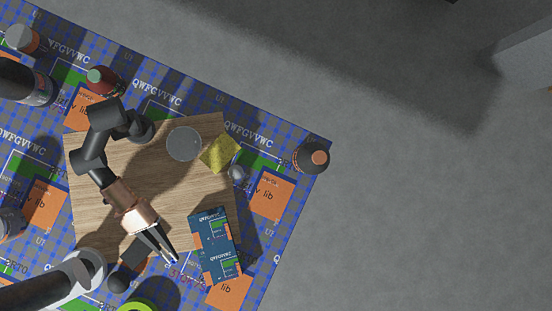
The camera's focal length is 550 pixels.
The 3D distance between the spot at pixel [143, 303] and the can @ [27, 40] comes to seventy centimetres.
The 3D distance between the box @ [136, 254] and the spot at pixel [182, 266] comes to twelve centimetres.
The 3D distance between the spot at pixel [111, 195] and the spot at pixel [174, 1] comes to one hundred thirty-one centimetres.
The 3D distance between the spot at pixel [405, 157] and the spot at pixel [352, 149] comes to twenty-three centimetres.
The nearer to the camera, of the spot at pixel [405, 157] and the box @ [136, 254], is the box @ [136, 254].
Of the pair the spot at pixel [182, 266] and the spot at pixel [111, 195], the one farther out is the spot at pixel [182, 266].
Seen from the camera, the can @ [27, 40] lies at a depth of one hundred twenty-nine centimetres.
